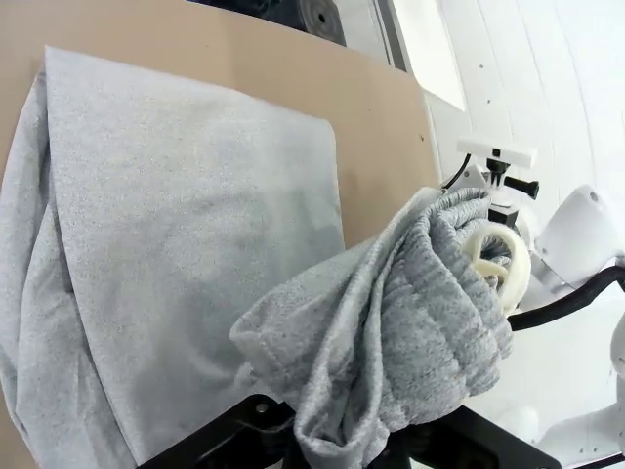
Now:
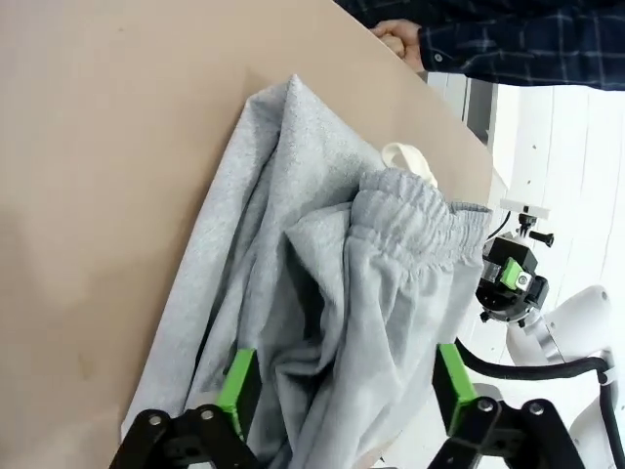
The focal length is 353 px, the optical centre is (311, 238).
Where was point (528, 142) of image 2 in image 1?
[472, 62]
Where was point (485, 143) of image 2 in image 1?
[404, 68]
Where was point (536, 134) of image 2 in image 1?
[478, 54]
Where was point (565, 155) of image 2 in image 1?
[514, 63]
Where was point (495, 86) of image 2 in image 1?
[393, 13]
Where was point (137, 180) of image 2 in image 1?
out of view
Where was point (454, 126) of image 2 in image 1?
[316, 47]
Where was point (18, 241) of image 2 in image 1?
out of view
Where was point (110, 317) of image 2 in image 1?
out of view
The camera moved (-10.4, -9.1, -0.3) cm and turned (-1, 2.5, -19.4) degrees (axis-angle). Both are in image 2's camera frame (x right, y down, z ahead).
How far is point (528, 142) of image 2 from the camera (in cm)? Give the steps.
In image 1: (472, 62)
Lens distortion: too large to triangulate
Depth by eye ≈ 139.4 cm
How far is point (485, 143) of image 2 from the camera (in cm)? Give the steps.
In image 1: (404, 68)
Lens distortion: too large to triangulate
Depth by eye ≈ 72.1 cm
